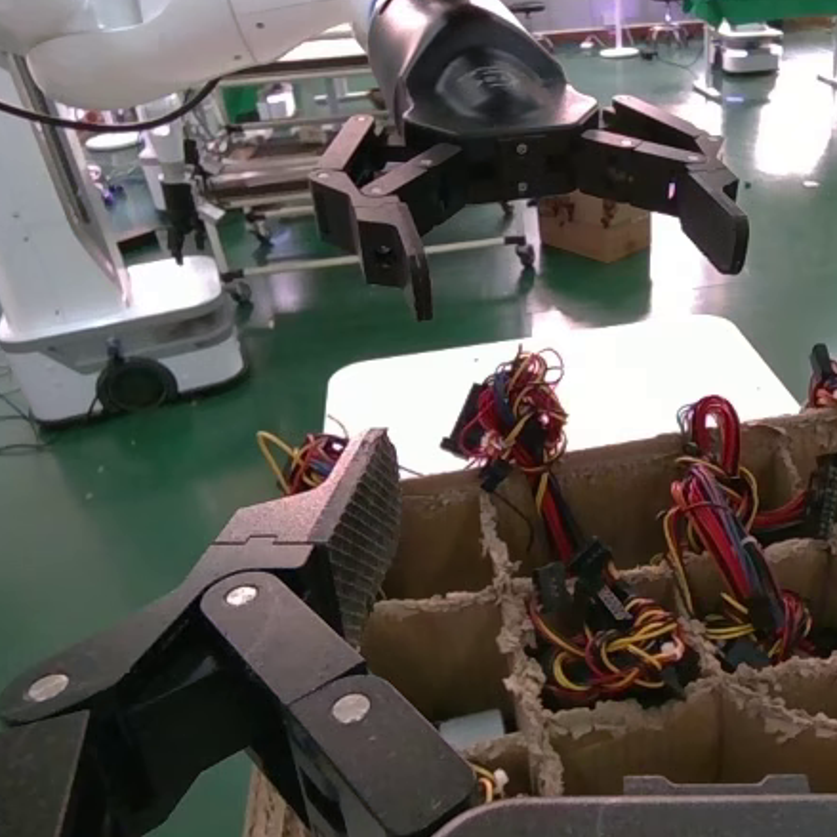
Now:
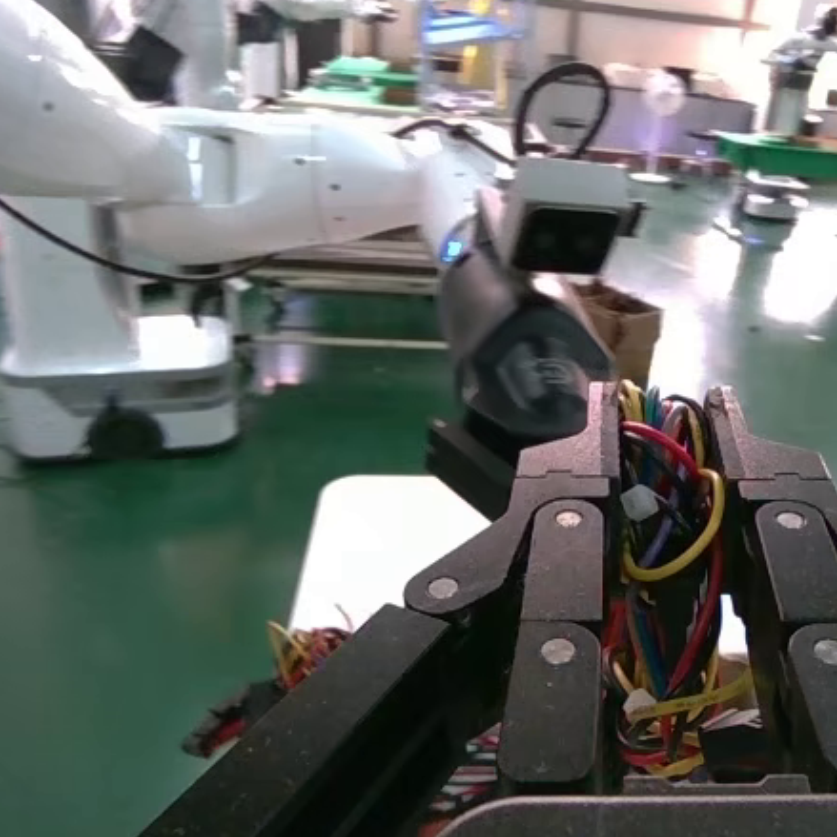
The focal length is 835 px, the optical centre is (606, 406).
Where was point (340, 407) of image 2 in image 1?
[343, 326]
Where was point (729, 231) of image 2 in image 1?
[708, 92]
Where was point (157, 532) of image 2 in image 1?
[187, 473]
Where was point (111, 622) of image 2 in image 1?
[160, 562]
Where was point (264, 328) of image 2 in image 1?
[252, 263]
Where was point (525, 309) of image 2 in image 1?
[456, 24]
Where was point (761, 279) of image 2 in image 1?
[749, 136]
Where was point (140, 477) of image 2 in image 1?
[159, 425]
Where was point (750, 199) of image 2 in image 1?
[725, 55]
